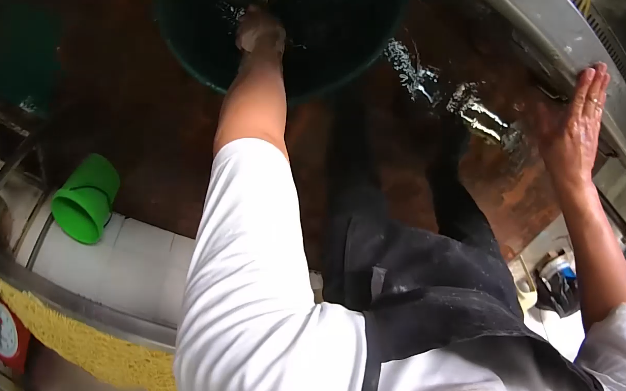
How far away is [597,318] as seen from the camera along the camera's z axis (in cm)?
25.6

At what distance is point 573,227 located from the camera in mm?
317

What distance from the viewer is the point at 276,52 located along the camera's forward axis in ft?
1.541

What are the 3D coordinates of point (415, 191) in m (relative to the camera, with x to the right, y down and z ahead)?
(0.465, -0.016, 1.407)

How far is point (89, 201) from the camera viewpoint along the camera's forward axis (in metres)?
1.039

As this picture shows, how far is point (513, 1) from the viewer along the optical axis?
0.234 metres

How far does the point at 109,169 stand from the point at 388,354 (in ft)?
4.514

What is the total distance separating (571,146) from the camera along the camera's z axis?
0.308 metres

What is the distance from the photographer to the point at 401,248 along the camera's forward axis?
60.7cm

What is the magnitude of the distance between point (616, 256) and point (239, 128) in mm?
512

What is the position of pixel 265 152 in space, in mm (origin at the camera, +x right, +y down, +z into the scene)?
(-51, -45, 340)

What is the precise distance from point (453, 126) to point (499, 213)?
2.690 feet

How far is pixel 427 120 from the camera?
4.594 ft

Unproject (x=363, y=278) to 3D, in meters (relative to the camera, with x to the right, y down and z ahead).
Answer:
(0.090, 0.156, 0.577)

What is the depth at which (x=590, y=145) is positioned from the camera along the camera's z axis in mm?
302
